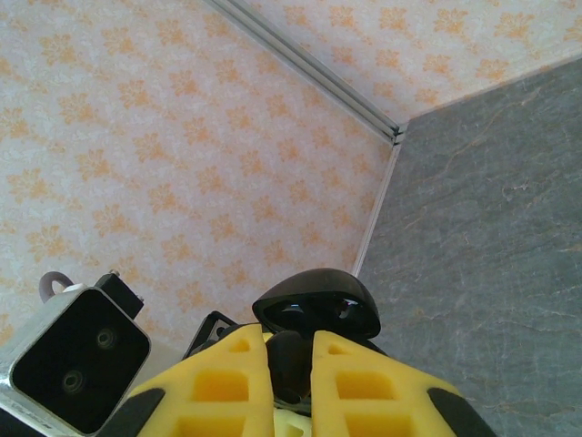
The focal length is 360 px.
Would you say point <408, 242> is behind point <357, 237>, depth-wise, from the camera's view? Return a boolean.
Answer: false
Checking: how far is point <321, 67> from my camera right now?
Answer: 788 mm
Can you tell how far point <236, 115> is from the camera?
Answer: 716 mm
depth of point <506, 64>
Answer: 611 mm
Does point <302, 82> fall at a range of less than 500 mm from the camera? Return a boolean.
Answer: false
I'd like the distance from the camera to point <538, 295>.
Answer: 438 mm
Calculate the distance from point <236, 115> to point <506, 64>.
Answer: 500 mm
